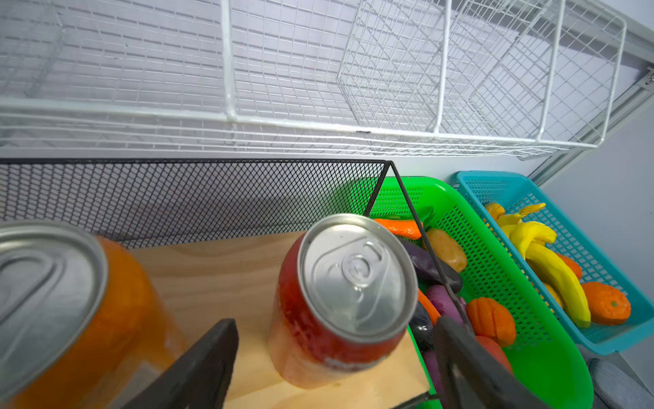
Report the horizontal and vertical correction that brings the gripper in line with the orange soda can located at <71, 311>. (Unit: cm)
Answer: That's 7.5 cm left and 3.1 cm up.
Vertically, in the gripper's view, how far is the red cola can located at <340, 301> from the jaws' center line? (Unit: cm)
Answer: Go 1.7 cm up.
